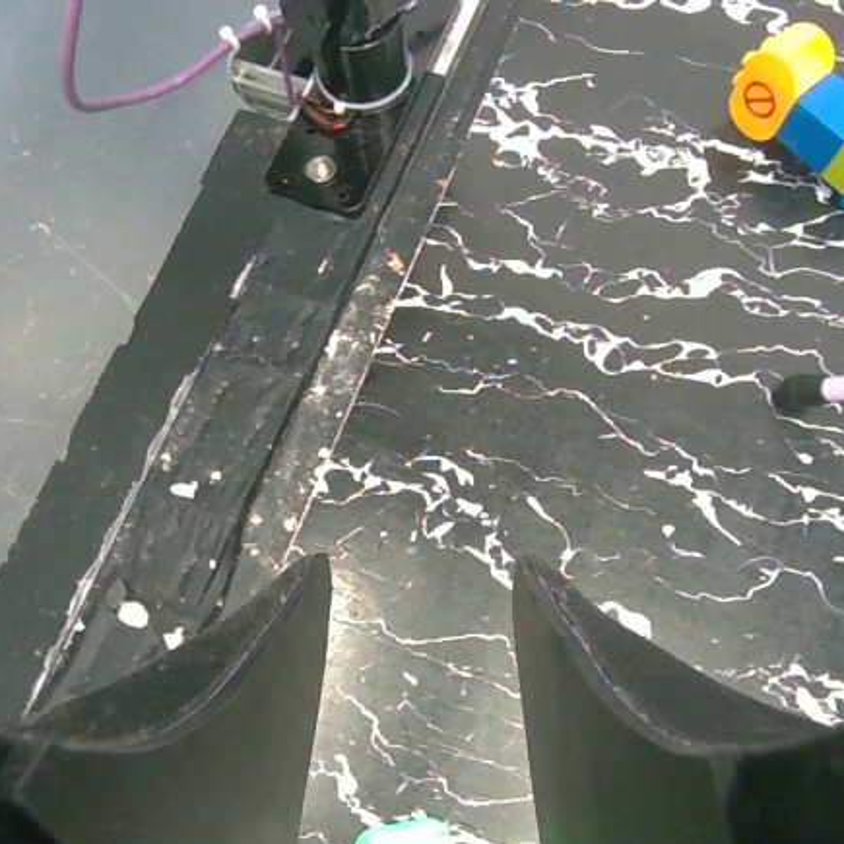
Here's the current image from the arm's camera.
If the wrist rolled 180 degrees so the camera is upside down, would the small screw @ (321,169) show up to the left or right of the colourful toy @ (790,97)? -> right
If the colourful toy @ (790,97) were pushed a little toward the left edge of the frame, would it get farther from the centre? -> no
